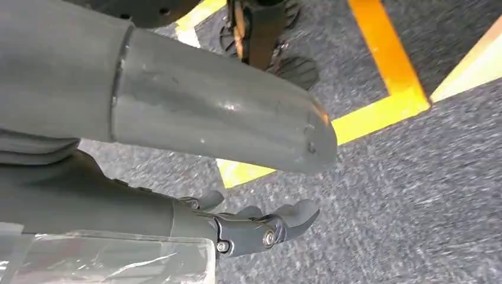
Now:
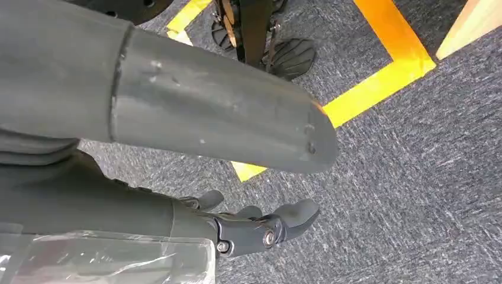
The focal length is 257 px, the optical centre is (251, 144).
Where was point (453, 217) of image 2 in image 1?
[423, 255]
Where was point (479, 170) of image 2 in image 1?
[454, 214]
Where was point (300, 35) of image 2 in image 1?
[305, 55]
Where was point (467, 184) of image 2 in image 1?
[441, 226]
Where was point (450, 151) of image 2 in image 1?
[430, 191]
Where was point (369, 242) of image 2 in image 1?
[341, 267]
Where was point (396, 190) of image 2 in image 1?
[374, 220]
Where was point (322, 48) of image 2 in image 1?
[324, 71]
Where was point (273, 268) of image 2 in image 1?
[243, 279]
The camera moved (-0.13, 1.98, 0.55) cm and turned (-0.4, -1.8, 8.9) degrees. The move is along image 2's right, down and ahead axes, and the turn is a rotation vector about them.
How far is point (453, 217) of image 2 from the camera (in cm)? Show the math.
In image 1: (423, 255)
Lens distortion: small
Corrected for the turn = (423, 255) rotated by (0.4, 1.8, -8.9) degrees = (450, 226)
Disparity in y = 226 - 217 = 9 px, too small to triangulate
Depth by eye ~ 48.8 cm
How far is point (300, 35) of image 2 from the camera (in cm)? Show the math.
In image 1: (305, 55)
Lens distortion: small
Corrected for the turn = (305, 55) rotated by (0.4, 1.8, -8.9) degrees = (299, 44)
Disparity in y = 44 - 35 = 9 px, too small to triangulate
Depth by eye ~ 62.1 cm
